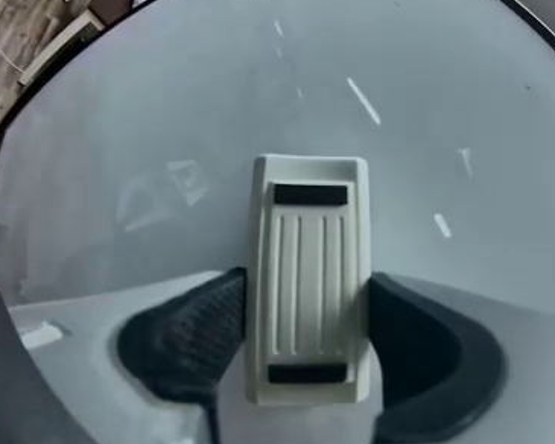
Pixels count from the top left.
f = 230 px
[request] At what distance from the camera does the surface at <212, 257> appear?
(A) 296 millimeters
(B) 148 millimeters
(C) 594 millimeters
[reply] (B)
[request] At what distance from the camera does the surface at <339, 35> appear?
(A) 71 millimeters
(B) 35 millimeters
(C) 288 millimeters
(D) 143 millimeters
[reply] (D)
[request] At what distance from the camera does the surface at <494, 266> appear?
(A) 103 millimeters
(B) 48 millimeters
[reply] (A)
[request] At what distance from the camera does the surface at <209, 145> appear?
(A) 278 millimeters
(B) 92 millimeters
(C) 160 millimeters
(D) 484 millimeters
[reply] (C)
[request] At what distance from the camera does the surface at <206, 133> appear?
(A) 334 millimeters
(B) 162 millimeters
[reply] (B)
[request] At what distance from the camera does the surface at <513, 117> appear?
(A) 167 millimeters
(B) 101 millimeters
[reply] (B)
